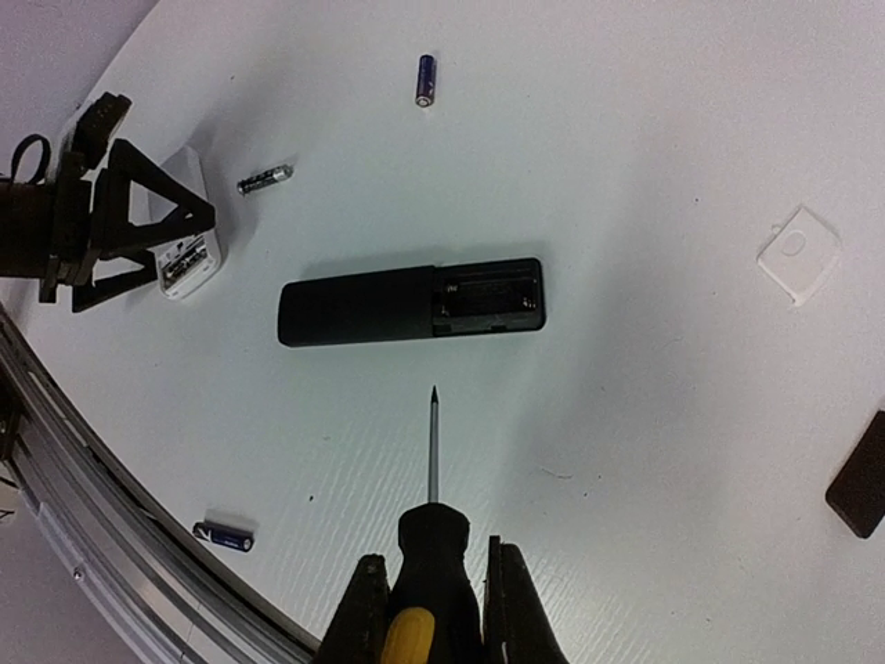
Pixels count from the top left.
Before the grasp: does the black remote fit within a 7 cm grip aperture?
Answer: yes
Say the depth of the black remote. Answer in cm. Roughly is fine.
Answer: about 25 cm
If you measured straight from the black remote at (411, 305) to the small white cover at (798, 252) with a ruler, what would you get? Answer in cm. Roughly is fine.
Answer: about 21 cm
